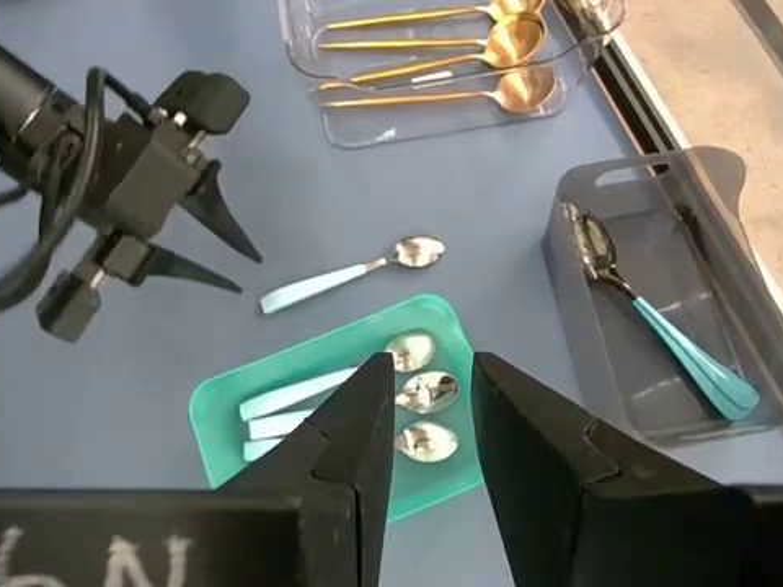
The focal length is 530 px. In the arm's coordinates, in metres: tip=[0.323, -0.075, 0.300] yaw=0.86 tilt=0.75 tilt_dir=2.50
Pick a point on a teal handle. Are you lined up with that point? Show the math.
Teal handle: pixel (731, 393)
Spot straight below the gripper: (434, 469)
Gap right in the image ≈ 0.217 m
Gap up in the image ≈ 0.050 m
Image right, in the arm's axes = (cos(yaw), sin(yaw)) = (cos(0.86), sin(0.86)) = (0.652, 0.758)
Image up, in the arm's axes = (-sin(yaw), cos(yaw)) = (-0.758, 0.652)
Move = gap right × image right + gap up × image up = 0.217 × (0.652, 0.758) + 0.050 × (-0.758, 0.652) = (0.104, 0.197) m
New position = tip + move = (0.323, -0.075) + (0.104, 0.197) = (0.427, 0.122) m
Length of the move = √(0.104² + 0.197²) = 0.223 m
Lined up (within 0.02 m)? 0.223 ≥ 0.02, so no
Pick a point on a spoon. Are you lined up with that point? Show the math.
Spoon: pixel (420, 250)
Spot straight below the gripper: (434, 469)
Gap right in the image ≈ -0.007 m
Gap up in the image ≈ 0.171 m
Image right, in the arm's axes = (cos(yaw), sin(yaw)) = (cos(0.86), sin(0.86)) = (0.652, 0.758)
Image up, in the arm's axes = (-sin(yaw), cos(yaw)) = (-0.758, 0.652)
Move = gap right × image right + gap up × image up = -0.007 × (0.652, 0.758) + 0.171 × (-0.758, 0.652) = (-0.134, 0.106) m
New position = tip + move = (0.323, -0.075) + (-0.134, 0.106) = (0.189, 0.031) m
Length of the move = √((-0.134)² + 0.106²) = 0.171 m
Lined up (within 0.02 m)? 0.171 ≥ 0.02, so no
